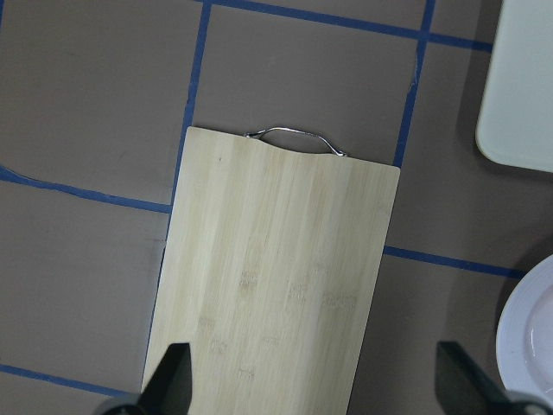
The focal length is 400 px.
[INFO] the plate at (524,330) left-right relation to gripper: right
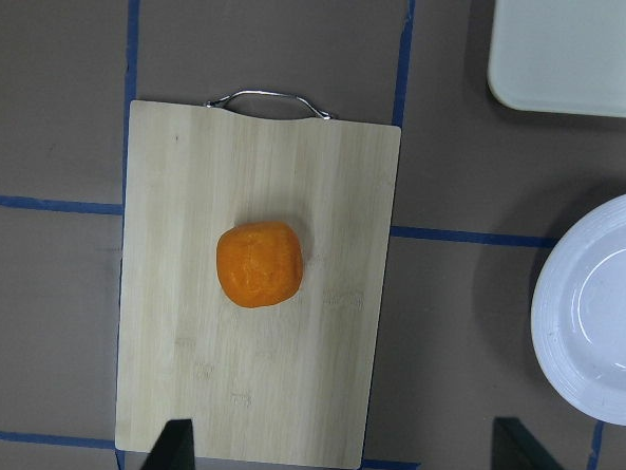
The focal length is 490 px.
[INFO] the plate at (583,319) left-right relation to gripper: right
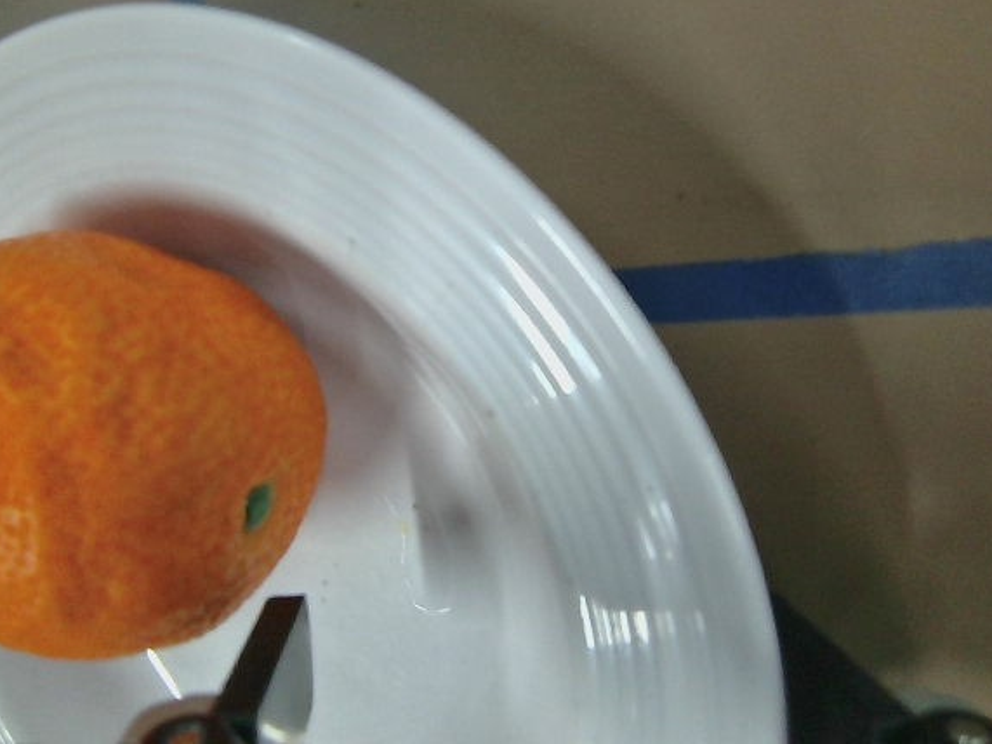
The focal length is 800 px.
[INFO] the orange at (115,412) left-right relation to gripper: left
